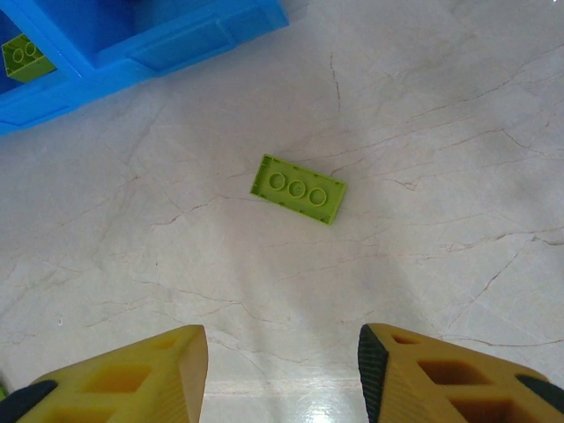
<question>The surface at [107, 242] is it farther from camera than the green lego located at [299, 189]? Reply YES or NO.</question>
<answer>YES</answer>
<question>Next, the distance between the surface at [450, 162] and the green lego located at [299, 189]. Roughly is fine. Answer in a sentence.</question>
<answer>Between the surface at [450, 162] and the green lego located at [299, 189], the distance is 10 cm.</answer>
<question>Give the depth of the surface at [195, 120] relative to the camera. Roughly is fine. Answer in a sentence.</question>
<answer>The surface at [195, 120] lies at roughly 29 cm from the camera.</answer>
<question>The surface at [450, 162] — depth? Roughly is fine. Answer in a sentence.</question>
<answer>The surface at [450, 162] sits 23 cm from the camera.</answer>
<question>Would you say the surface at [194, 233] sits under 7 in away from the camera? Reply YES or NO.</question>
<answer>NO</answer>
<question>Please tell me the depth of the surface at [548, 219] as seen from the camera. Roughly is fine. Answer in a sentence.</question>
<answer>The surface at [548, 219] is at a depth of 21 cm.</answer>
